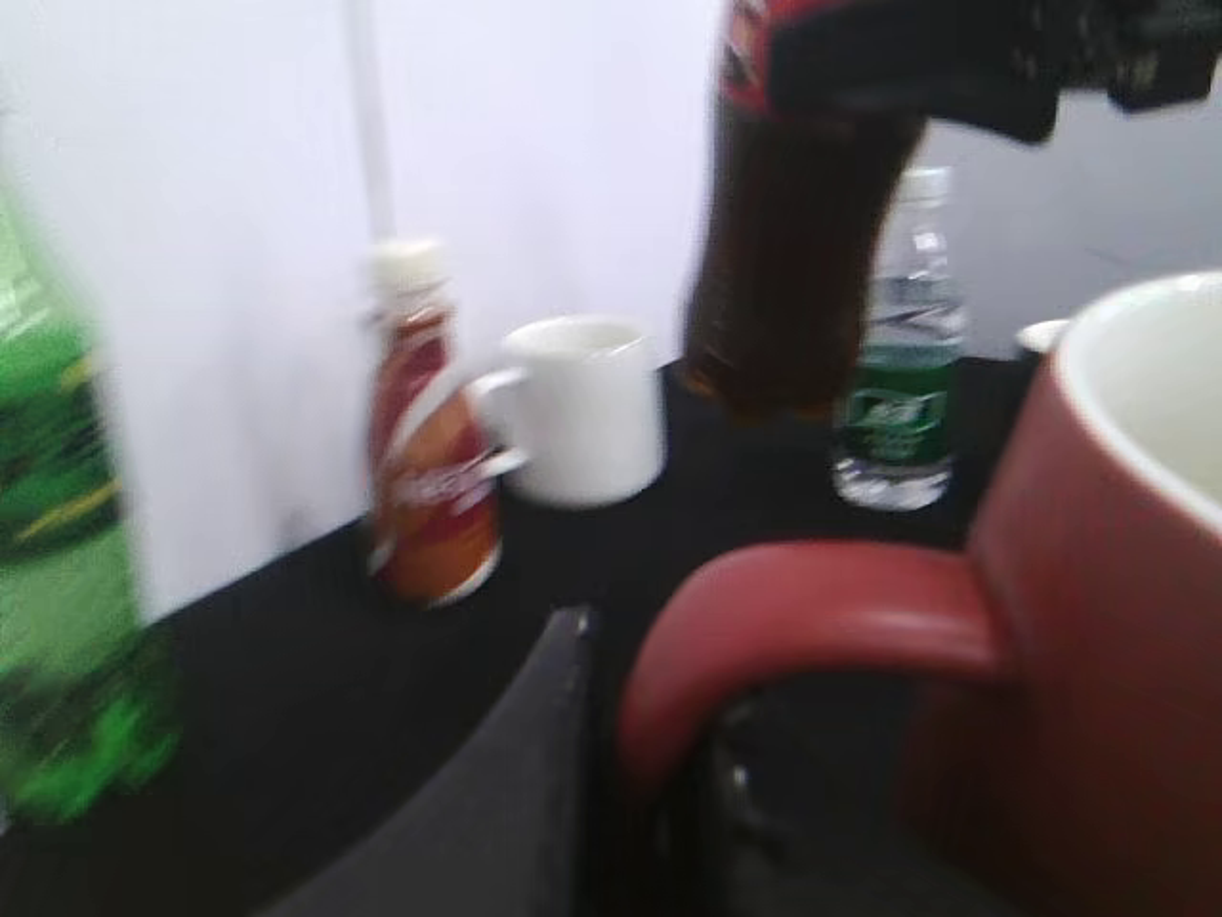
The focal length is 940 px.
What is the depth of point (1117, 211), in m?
0.668
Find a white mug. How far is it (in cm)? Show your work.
Pixel: (575, 405)
Edge pixels: (499, 433), (659, 389)
Apparent size = √((659 - 499)² + (433 - 389)²) = 166 px
True size ≈ 9.5 cm
Distance from the camera = focal length · true size / apparent size = 940 · 9.5 / 166 = 53.8 cm
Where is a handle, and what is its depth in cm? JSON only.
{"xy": [506, 459], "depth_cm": 51.7}
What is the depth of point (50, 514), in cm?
28.7
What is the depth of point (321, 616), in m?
0.423
